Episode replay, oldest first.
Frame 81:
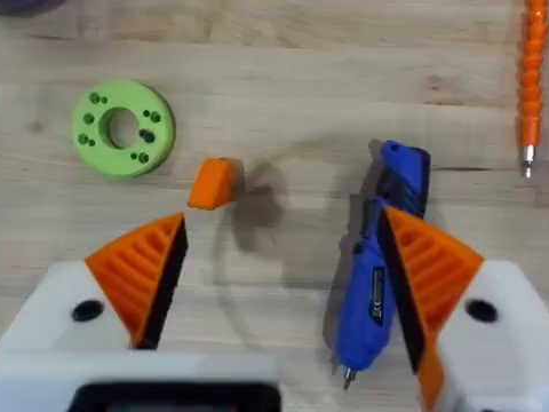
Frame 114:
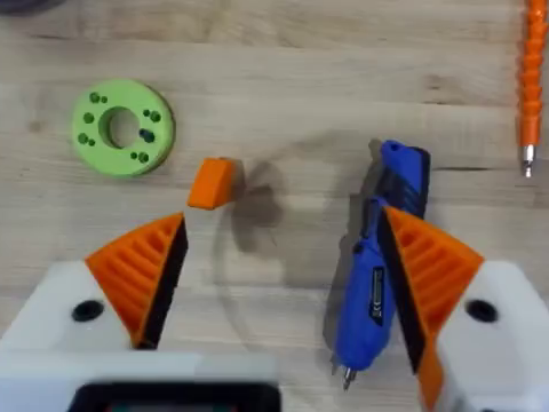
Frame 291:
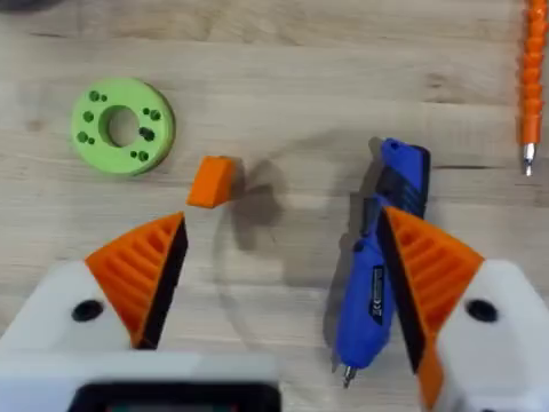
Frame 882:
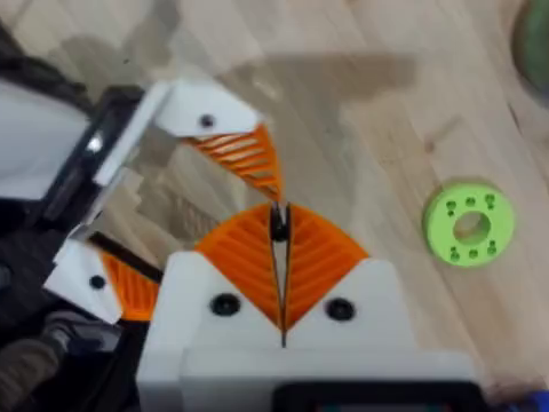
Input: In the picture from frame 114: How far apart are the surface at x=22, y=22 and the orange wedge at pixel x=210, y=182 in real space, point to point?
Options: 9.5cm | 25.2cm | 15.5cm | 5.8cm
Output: 25.2cm
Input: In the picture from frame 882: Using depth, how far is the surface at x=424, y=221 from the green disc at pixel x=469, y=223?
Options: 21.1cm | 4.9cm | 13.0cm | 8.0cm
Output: 4.9cm
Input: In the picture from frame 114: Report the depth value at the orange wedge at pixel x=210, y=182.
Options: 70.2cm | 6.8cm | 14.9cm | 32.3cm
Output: 32.3cm
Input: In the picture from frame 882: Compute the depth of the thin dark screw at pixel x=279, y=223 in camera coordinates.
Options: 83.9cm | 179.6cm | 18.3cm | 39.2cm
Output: 18.3cm
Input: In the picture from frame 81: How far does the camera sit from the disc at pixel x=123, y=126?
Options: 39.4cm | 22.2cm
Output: 39.4cm
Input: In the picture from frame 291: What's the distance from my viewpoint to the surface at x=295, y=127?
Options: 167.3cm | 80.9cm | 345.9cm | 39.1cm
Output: 39.1cm
